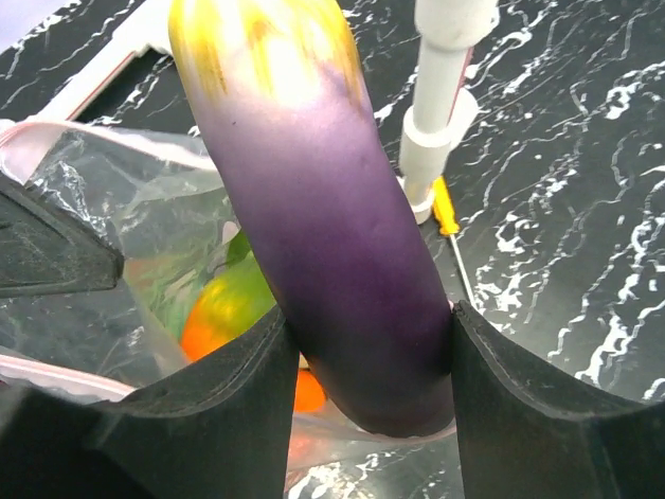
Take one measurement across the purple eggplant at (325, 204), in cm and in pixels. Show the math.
Real span ≈ 3.3 cm
Endpoints: (247, 233), (396, 179)
Span in pixels = √((396 - 247)² + (233 - 179)²) = 158 px
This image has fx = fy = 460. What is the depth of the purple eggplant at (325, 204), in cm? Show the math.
Distance = focal length · real span / span in pixels = 460 · 3.3 / 158 = 9.6 cm
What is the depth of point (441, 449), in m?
0.400
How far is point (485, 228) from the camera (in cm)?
45.3
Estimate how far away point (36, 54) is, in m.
0.518
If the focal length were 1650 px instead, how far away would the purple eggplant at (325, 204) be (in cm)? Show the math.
Distance = focal length · real span / span in pixels = 1650 · 3.3 / 158 = 34.5 cm
